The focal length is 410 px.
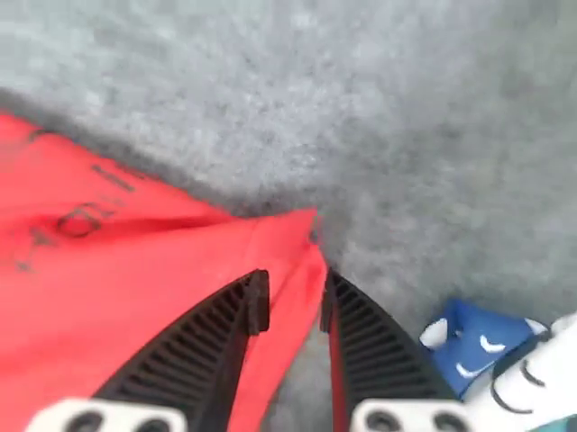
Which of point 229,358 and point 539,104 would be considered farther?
point 539,104

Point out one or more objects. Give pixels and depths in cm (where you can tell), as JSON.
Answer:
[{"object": "blue garment", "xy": [468, 346], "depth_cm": 15.6}, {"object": "red shirt", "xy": [108, 298]}]

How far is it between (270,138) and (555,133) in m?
0.106

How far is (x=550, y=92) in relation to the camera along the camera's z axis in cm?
14.7

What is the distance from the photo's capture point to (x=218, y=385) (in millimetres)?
88

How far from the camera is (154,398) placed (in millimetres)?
79

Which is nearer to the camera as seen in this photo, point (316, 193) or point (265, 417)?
point (316, 193)

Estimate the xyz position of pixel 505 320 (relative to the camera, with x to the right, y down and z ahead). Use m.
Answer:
(0.082, 0.041, 0.160)

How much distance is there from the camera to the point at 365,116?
0.480 ft

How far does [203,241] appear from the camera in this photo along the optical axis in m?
0.146

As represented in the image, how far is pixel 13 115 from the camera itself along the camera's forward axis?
141mm

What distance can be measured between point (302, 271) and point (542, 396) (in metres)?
0.099

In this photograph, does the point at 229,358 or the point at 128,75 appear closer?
the point at 229,358

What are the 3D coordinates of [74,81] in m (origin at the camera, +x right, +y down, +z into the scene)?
(-0.076, -0.046, 0.138)

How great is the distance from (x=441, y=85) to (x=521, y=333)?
0.099 metres

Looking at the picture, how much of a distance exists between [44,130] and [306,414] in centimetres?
16.3

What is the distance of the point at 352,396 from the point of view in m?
0.082

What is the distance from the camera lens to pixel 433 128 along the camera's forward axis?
5.87 inches
